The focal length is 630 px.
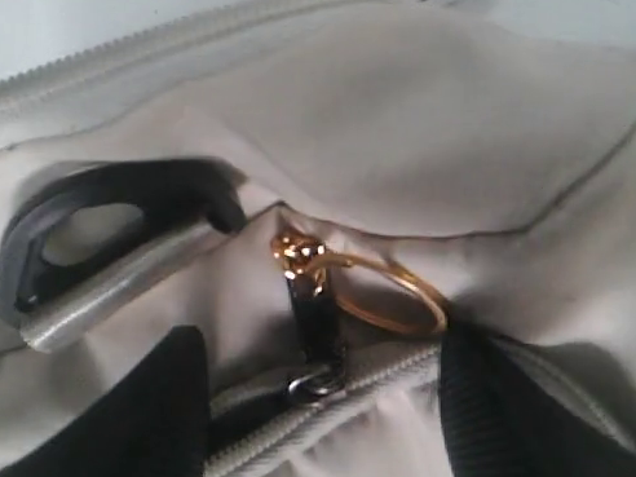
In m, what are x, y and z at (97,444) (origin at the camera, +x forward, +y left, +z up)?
(0.079, 0.027, -0.025)

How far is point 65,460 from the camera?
0.247ft

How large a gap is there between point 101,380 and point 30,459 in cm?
6.3

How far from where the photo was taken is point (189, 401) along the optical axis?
10.4 cm

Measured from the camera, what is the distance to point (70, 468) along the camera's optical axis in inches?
2.90

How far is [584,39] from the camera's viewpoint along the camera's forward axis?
24.5 cm

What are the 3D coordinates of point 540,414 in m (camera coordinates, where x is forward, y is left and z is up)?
(0.086, -0.029, -0.023)

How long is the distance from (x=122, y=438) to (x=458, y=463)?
57mm

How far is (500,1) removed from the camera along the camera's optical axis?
0.859 ft

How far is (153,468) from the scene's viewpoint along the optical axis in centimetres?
8.7

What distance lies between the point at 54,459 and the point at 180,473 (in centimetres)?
2.9

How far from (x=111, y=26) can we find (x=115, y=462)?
0.356 meters

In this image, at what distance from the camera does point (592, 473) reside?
72 mm

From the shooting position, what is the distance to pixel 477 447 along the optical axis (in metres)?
0.098

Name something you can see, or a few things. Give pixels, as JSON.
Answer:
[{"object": "black D-ring", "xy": [97, 232]}]
